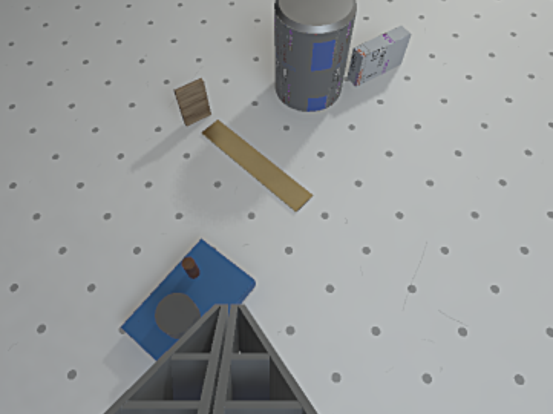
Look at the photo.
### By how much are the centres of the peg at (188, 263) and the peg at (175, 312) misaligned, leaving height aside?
0.038 meters

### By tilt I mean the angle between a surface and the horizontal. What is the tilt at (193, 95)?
89 degrees

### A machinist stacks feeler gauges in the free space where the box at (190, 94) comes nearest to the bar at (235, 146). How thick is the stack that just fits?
0.011 meters

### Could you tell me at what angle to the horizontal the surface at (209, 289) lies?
0 degrees

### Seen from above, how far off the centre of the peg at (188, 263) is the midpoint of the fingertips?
0.103 meters

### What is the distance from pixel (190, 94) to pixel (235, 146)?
0.068 meters

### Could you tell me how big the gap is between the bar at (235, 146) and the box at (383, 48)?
0.138 meters

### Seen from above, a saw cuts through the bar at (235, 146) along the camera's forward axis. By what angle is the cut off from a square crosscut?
44 degrees

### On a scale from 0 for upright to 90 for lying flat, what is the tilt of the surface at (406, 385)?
90 degrees

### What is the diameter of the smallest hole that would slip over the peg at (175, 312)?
0.030 meters

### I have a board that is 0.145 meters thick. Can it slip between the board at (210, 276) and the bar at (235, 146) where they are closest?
no

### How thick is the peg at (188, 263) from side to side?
0.010 meters

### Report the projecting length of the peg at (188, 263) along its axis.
0.024 meters

